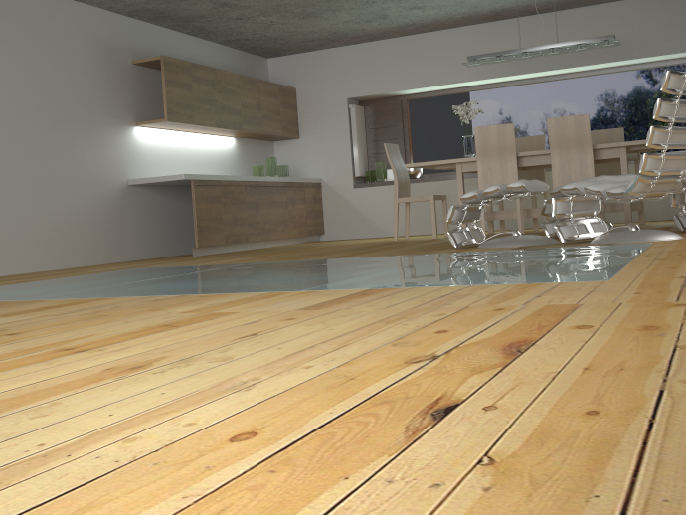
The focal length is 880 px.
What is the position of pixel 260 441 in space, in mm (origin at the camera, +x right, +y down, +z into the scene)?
(-100, 223, 1077)

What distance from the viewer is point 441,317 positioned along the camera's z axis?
2222 millimetres

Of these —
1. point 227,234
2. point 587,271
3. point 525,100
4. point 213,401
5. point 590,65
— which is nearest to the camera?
point 213,401

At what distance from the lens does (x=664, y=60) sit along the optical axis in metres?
10.0

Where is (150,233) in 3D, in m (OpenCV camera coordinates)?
(-1.95, -0.25, 8.85)

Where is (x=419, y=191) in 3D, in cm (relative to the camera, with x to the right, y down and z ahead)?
(93, -81, 1084)

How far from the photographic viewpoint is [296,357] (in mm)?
1725

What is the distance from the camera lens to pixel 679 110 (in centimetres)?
521

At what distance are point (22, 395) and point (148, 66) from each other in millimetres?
7811

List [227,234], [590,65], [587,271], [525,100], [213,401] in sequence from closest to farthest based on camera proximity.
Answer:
[213,401] → [587,271] → [227,234] → [590,65] → [525,100]

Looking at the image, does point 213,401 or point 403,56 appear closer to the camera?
point 213,401

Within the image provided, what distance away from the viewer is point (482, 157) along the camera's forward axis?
8.15 meters

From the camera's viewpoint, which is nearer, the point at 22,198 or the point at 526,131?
the point at 22,198

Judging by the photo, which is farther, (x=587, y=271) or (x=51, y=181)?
(x=51, y=181)

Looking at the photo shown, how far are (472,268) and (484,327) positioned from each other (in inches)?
78.3

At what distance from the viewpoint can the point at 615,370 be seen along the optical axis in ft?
4.58

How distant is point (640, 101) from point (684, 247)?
619 cm

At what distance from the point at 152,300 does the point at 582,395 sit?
239 centimetres

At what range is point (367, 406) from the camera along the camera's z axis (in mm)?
1245

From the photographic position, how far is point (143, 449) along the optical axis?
1.07 meters

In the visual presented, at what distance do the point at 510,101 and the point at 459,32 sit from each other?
105 centimetres

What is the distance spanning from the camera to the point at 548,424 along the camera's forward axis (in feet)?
3.56

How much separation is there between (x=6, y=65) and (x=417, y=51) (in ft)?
17.4
